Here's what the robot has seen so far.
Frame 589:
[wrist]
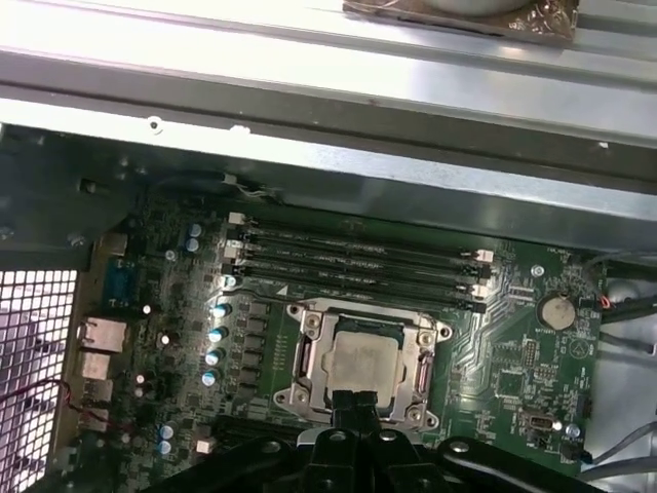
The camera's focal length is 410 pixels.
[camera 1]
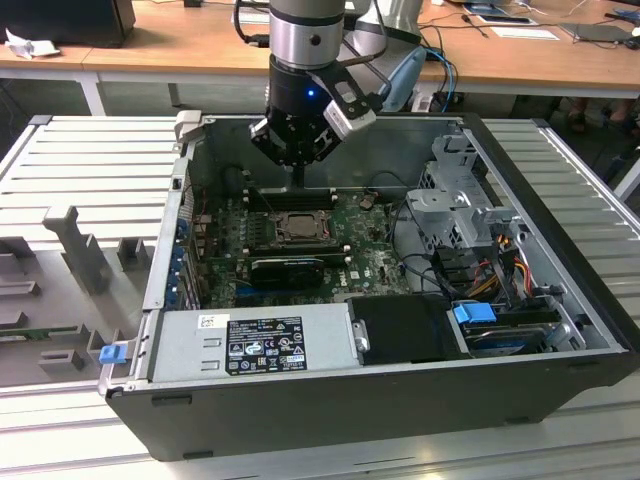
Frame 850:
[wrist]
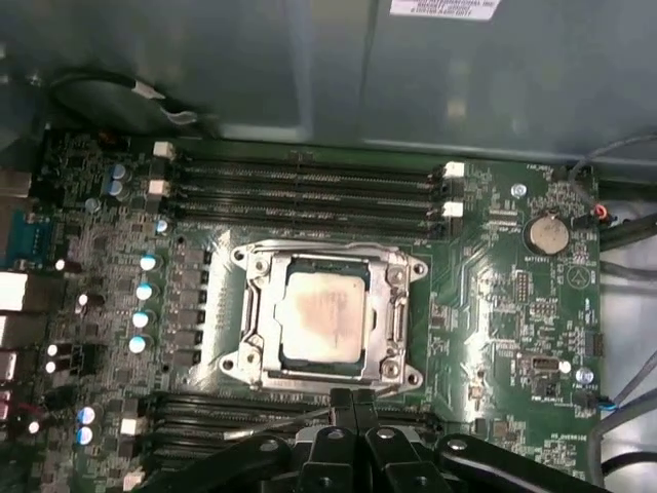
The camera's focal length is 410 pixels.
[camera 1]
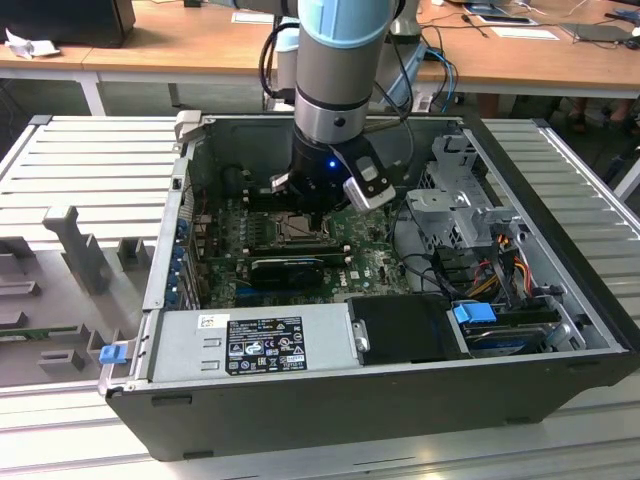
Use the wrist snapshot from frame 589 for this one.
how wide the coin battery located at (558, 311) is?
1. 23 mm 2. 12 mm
1
